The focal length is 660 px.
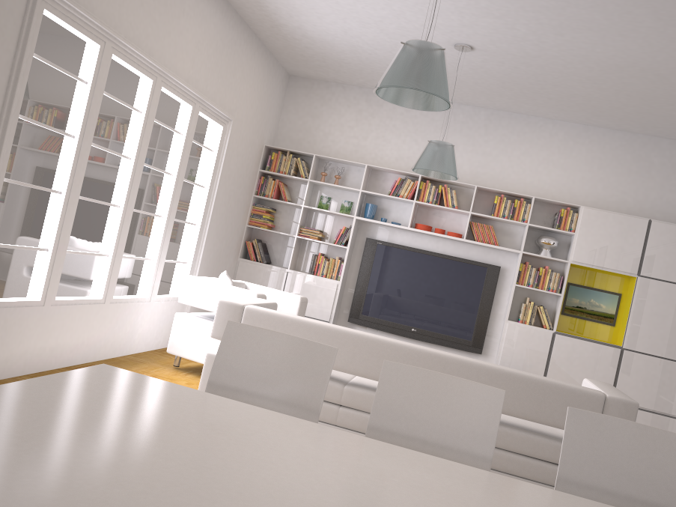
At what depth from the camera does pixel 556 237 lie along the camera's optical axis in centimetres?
788

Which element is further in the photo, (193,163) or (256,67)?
(256,67)

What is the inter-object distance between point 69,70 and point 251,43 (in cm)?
312

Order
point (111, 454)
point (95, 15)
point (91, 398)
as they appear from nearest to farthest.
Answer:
point (111, 454) < point (91, 398) < point (95, 15)

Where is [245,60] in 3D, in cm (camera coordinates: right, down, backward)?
(-100, -210, -720)

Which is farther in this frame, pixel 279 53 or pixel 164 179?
pixel 279 53

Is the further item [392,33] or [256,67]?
[256,67]

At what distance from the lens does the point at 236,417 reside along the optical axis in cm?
206

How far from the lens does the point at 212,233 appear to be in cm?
734

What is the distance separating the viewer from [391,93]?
393cm

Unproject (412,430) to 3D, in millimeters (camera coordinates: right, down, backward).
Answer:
(280, 668, -2519)

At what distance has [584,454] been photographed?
2411mm

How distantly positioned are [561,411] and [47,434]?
122 inches

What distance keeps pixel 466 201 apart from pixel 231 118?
3.00 metres

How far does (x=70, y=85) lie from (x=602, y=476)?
3999 millimetres

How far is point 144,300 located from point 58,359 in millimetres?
1245

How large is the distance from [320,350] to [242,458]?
99 centimetres

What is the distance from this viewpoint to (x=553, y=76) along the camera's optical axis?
655 centimetres

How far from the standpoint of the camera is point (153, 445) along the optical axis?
1637mm

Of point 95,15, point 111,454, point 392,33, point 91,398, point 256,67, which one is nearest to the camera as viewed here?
point 111,454

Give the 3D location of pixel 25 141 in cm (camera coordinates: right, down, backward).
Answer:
(-199, -71, -421)

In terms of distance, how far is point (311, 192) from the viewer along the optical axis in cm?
844

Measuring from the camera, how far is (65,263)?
4910 millimetres
